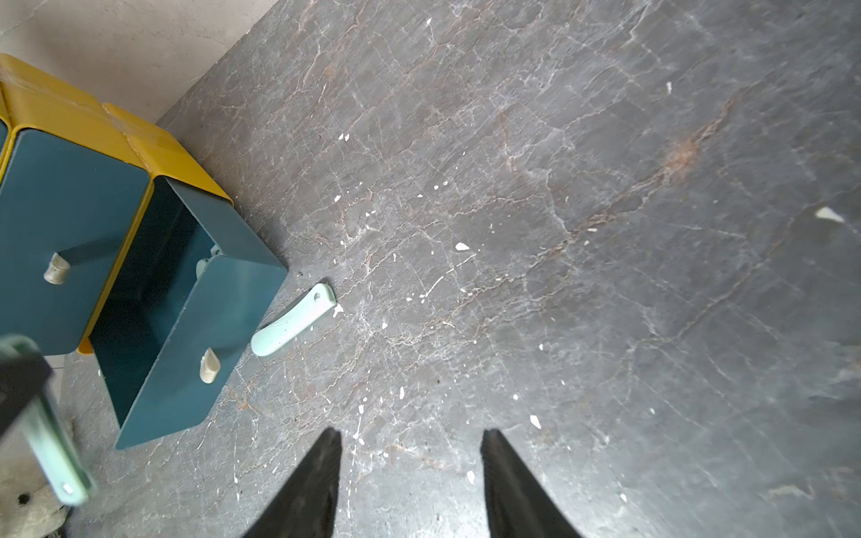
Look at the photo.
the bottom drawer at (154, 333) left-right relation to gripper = left
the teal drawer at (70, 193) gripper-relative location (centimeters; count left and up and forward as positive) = (26, 3, 16)
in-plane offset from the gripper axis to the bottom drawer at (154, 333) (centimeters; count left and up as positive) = (31, -13)
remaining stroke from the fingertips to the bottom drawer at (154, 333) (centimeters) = 22
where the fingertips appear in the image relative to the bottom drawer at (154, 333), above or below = below
